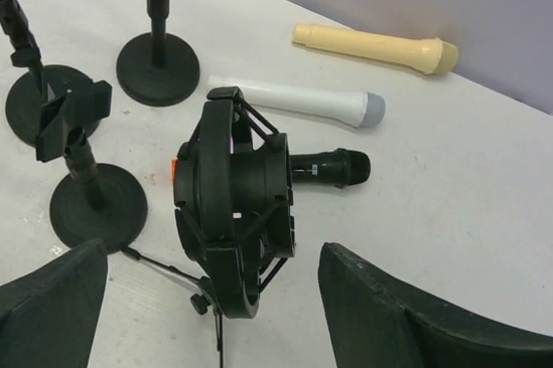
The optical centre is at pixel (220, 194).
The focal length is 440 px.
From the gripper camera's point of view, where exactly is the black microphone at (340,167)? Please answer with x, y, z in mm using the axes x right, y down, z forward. (144, -32, 523)
